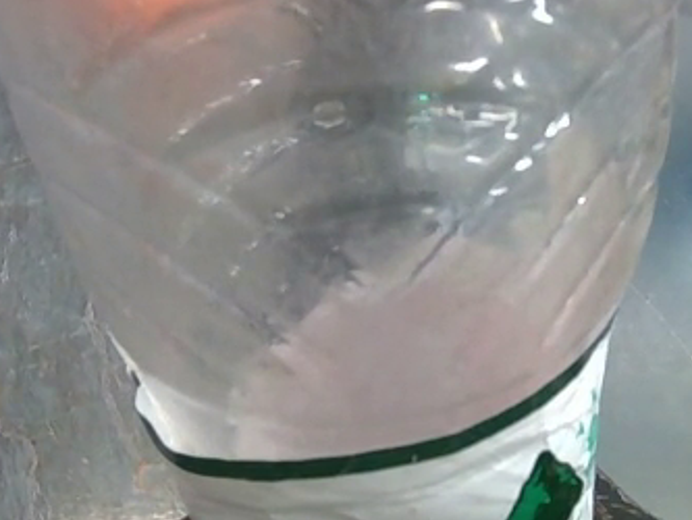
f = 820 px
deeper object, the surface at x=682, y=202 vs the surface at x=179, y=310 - the surface at x=682, y=202
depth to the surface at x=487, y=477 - 6.8 cm
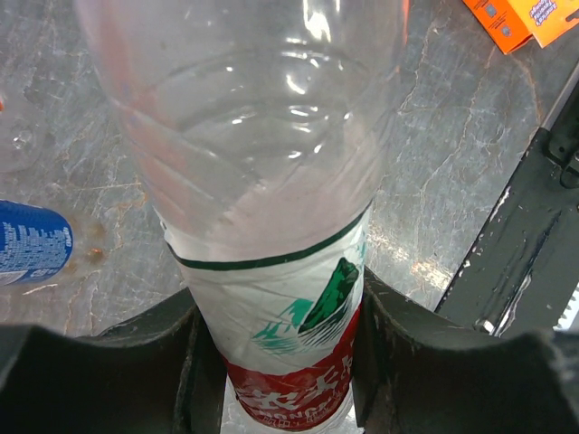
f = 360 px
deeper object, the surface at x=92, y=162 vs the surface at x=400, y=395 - the surface at x=92, y=162
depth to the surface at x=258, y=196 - 6.3 cm
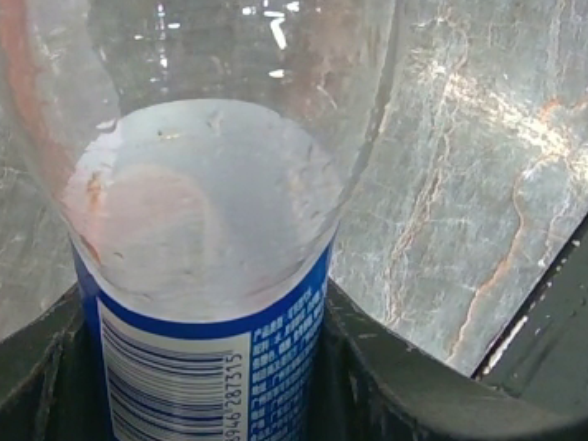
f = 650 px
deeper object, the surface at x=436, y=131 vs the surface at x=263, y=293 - the surface at x=436, y=131
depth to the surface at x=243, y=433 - 10.3 cm
